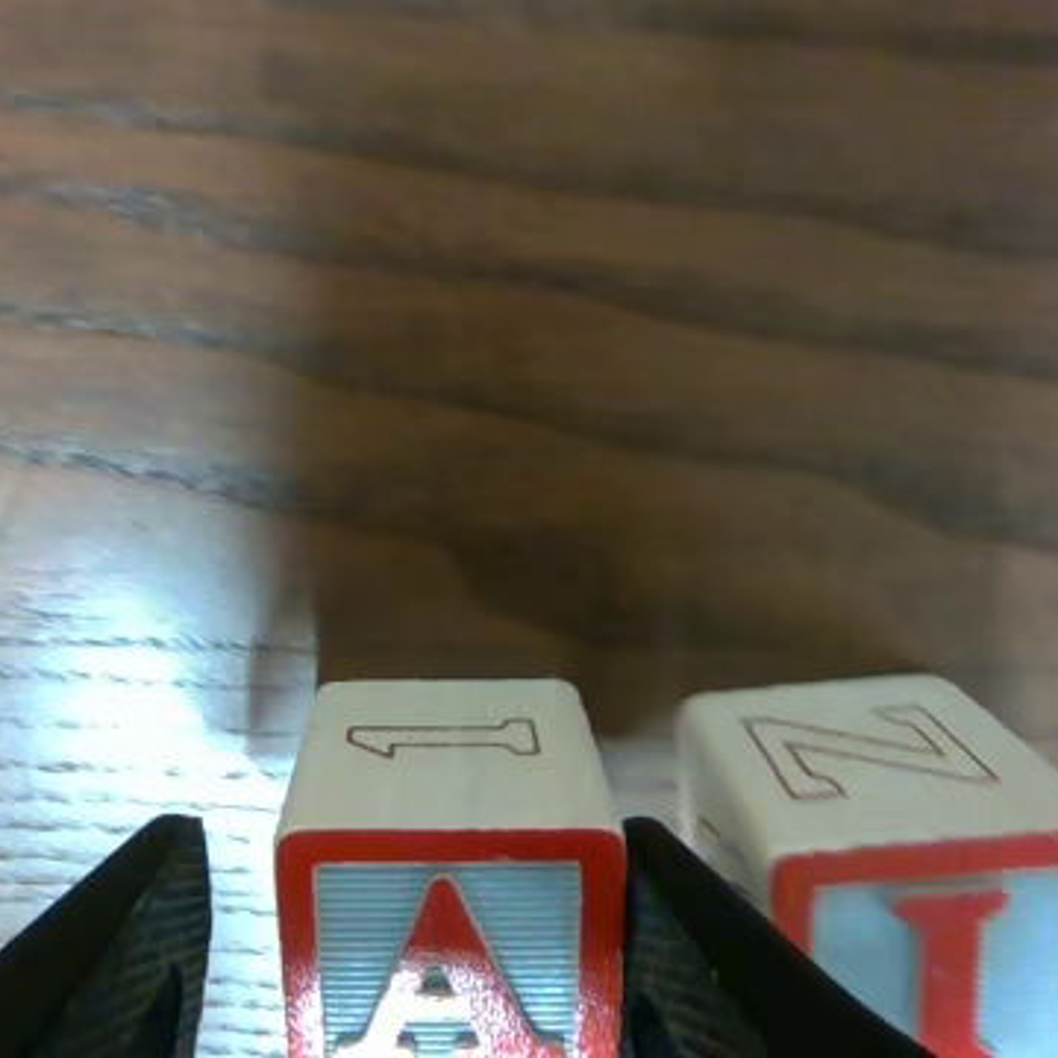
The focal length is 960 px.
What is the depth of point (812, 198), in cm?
9.3
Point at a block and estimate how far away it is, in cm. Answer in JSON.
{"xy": [454, 841], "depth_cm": 8.0}
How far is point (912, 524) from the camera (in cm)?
10.1
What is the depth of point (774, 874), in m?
0.079
